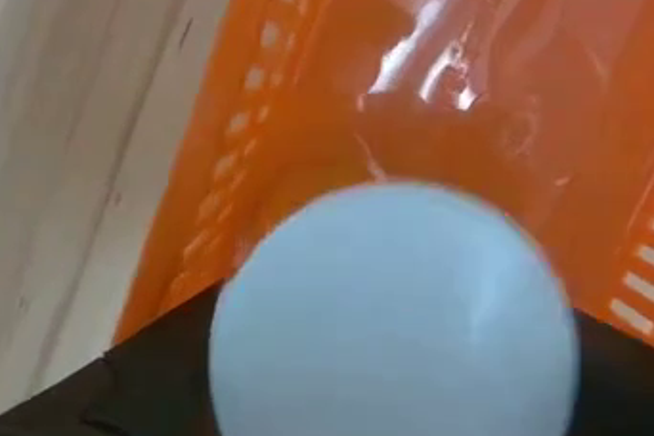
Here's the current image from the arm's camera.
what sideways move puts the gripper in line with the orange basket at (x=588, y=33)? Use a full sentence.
To line the gripper up with the orange basket, it needs to move 50 millimeters right.
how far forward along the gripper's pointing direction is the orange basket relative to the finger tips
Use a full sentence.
Only counting the approach direction, the orange basket is forward of the fingertip plane by 43 millimeters.
